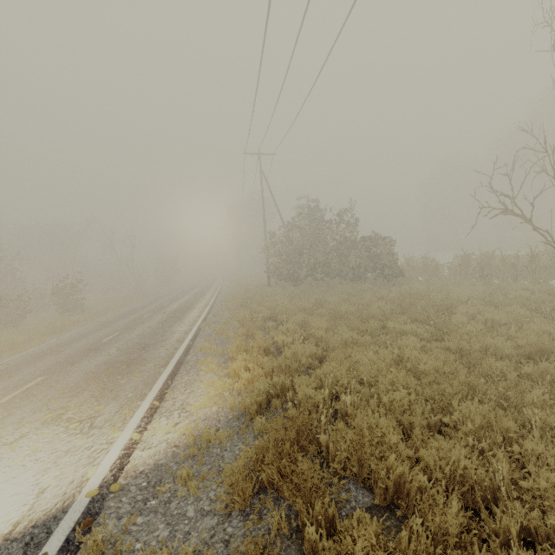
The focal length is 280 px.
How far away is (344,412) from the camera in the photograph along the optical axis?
4539mm

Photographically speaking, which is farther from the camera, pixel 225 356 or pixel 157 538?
pixel 225 356

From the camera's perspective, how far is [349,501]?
308 cm

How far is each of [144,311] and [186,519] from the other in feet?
57.8

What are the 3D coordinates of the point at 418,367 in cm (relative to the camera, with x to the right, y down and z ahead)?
(275, 175, 541)

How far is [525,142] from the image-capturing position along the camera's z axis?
3372cm

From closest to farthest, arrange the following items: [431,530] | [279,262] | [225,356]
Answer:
[431,530], [225,356], [279,262]

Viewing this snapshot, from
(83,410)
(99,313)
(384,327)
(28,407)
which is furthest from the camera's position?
(99,313)

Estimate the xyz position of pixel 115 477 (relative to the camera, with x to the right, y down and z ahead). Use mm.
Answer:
(-2223, 2748, 3814)

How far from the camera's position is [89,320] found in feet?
66.6

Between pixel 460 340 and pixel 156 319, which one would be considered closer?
pixel 460 340

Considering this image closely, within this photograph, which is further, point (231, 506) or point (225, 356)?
point (225, 356)

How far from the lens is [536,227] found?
7.64 meters

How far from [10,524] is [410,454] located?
4664 millimetres

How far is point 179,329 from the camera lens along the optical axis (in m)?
12.2

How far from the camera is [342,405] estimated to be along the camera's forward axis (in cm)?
453

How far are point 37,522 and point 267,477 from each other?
8.67 feet

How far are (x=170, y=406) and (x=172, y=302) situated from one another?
17.7m
